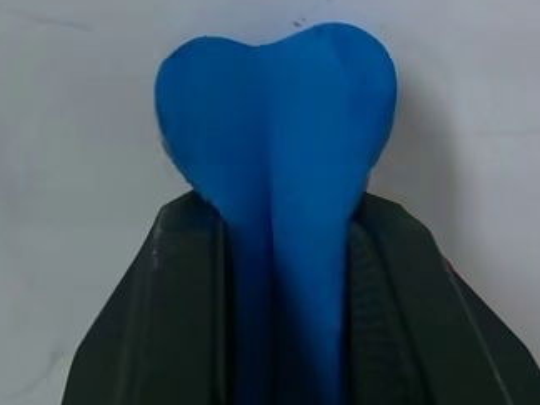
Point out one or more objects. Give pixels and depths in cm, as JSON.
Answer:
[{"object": "small bright blue bone-shaped eraser", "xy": [277, 114], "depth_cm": 8.9}]

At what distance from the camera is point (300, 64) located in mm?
90

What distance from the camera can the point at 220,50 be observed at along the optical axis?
0.091 m

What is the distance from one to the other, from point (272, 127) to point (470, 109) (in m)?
0.043

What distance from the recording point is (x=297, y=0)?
10.4 cm

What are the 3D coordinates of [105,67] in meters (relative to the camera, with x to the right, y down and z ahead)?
(-0.029, -0.024, 0.111)

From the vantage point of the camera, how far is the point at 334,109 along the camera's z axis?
0.088m

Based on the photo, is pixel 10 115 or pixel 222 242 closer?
pixel 222 242

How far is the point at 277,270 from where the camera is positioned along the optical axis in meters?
0.085

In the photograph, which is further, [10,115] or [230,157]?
[10,115]

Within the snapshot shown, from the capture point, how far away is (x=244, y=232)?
0.277ft

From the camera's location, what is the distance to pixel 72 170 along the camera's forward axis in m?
0.123

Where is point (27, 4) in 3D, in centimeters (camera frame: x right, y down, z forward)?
(-4.1, -3.3, 10.5)

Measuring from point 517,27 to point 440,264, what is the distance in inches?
1.98

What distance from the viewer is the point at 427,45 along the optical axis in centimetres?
10.8

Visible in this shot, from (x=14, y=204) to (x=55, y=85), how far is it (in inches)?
1.16

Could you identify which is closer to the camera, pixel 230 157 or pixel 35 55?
pixel 230 157

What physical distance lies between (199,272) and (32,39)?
62 mm
